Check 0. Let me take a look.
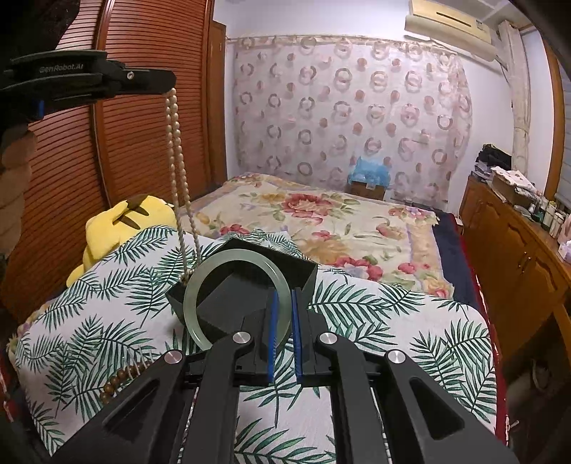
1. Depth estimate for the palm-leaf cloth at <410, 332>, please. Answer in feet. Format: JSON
{"value_ft": 0.7}
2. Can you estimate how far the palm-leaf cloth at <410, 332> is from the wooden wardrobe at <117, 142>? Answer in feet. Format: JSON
{"value_ft": 3.6}
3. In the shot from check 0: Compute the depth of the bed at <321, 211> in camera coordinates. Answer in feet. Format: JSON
{"value_ft": 3.8}
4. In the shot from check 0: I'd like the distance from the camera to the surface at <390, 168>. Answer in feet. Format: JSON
{"value_ft": 5.8}
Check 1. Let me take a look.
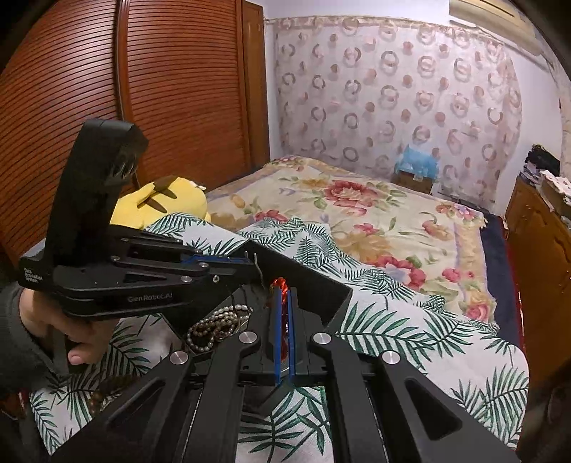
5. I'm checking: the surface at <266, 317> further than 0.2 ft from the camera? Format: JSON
{"value": true}
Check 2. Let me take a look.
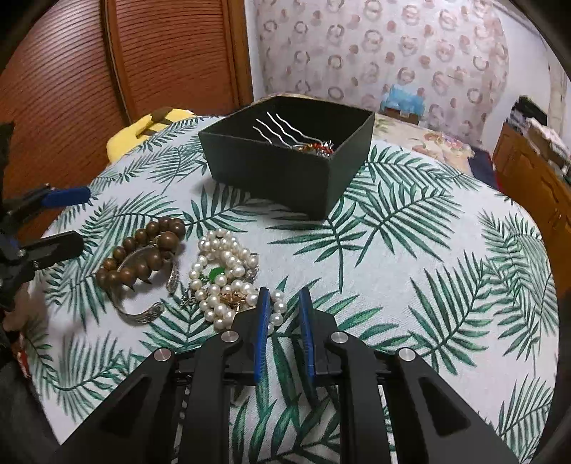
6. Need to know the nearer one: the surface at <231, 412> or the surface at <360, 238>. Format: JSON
{"value": "surface at <231, 412>"}
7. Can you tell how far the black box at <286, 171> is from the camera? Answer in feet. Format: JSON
{"value_ft": 0.5}
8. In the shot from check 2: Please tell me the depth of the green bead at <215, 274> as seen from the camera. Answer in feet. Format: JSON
{"value_ft": 0.5}
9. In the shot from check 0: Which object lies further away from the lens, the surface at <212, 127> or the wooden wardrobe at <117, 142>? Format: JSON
{"value": "surface at <212, 127>"}
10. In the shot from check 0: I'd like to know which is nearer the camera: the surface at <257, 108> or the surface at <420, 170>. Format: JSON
{"value": "surface at <420, 170>"}
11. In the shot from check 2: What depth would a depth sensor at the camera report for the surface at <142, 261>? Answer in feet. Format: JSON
{"value_ft": 0.4}
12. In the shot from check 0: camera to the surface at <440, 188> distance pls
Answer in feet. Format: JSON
{"value_ft": 5.3}
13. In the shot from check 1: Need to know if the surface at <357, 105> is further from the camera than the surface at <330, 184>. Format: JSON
{"value": true}
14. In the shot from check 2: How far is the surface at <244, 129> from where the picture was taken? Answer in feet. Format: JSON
{"value_ft": 0.7}
